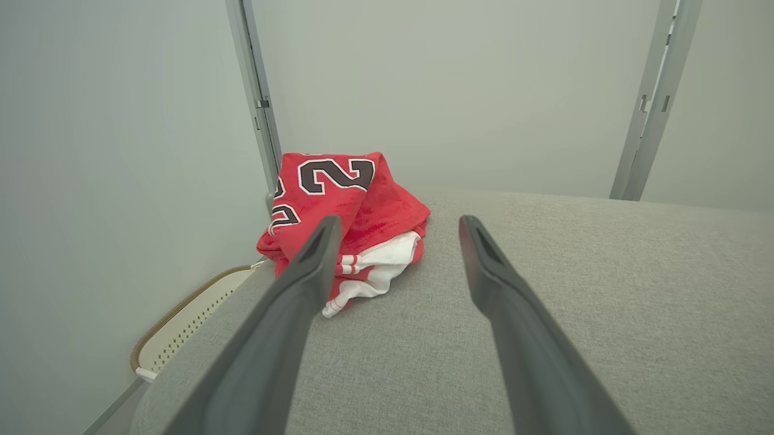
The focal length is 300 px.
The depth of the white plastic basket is 53 cm.
